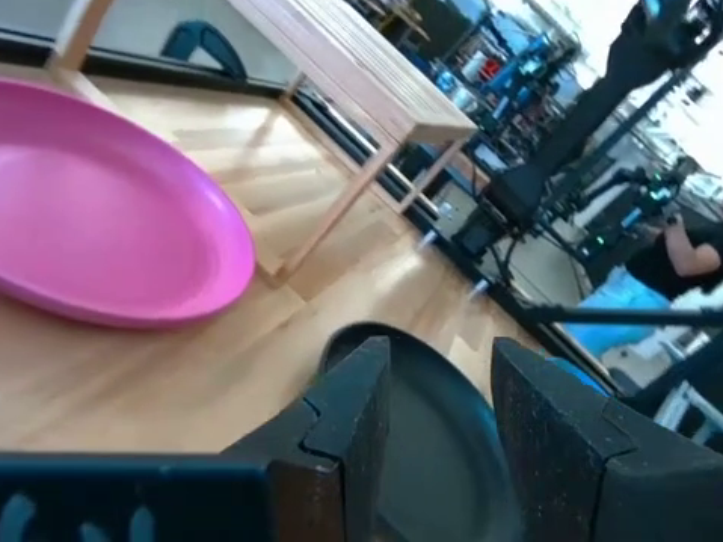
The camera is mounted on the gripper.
From the fingertips, how would one move along the gripper's axes to arrive at the black plate located at (449,503)? Tell me briefly.
20 millimetres right, 204 millimetres down and 162 millimetres forward to get there.
Looking at the image, is the matte pale pink plate located at (70,209) situated on the gripper's left or right? Tell me briefly.
Hmm, left.
how far do the fingers have to go forward to get to the matte pale pink plate located at (70,209)
Tell me briefly.
Something like 191 millimetres.
